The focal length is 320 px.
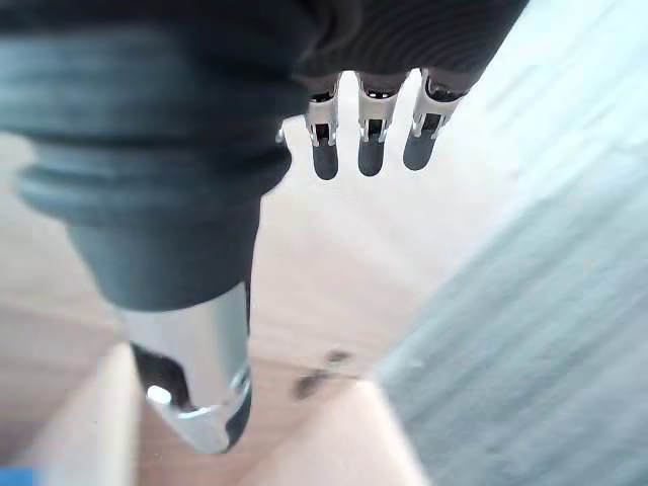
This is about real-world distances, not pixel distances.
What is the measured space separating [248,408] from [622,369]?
517mm

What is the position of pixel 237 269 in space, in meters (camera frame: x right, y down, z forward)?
(-0.015, 0.002, 0.065)

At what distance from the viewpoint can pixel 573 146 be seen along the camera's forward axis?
0.505m

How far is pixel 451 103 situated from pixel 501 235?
0.486 meters

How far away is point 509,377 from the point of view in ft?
1.586

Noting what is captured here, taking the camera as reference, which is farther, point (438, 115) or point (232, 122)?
point (438, 115)

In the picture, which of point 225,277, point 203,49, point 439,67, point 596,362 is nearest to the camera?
point 203,49

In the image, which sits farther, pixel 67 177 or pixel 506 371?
pixel 506 371

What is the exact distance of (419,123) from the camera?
147mm

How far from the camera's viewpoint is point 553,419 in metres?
0.429

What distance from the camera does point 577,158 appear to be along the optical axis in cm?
49.6

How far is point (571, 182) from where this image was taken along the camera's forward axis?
496 millimetres

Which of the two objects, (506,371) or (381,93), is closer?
(381,93)

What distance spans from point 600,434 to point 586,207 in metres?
0.312

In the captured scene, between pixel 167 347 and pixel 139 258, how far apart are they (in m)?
0.021

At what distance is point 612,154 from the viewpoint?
47.0cm

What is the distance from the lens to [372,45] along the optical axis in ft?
0.226

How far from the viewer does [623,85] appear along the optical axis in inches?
18.90

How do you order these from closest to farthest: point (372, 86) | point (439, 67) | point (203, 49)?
point (203, 49), point (439, 67), point (372, 86)

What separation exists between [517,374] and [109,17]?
578 mm

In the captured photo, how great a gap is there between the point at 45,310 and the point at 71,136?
0.264m

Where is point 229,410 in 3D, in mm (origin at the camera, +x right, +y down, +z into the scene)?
(-20, 39, 81)

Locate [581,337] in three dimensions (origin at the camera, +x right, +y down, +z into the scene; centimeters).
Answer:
(36.8, 10.7, 43.2)
